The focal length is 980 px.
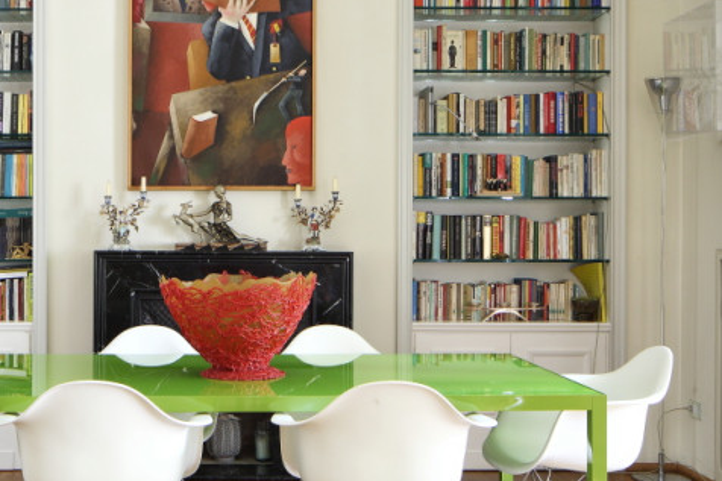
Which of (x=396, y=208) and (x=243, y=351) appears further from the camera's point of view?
(x=396, y=208)

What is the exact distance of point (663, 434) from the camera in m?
5.41

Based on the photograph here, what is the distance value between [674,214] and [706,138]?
19.3 inches

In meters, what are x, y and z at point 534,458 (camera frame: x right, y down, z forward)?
(0.59, 0.75, 3.53)

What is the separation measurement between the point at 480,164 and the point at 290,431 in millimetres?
2338

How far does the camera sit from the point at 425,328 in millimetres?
5283

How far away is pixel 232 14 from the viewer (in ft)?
16.9

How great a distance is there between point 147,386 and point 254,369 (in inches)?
14.5

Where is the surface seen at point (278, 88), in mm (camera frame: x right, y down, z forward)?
(-444, -809, 5195)

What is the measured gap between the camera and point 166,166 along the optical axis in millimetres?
5141

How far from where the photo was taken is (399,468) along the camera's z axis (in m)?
2.90

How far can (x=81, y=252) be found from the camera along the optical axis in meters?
5.12

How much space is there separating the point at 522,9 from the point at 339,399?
10.4ft

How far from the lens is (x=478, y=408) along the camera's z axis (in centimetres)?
310

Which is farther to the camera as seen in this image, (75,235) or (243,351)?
(75,235)

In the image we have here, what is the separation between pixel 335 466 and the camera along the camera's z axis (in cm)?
293

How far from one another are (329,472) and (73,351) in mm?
2640

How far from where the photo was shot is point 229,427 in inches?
195

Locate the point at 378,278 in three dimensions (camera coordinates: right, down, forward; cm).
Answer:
(8, 20, 530)

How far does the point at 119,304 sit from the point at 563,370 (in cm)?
236

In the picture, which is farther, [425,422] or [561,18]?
[561,18]
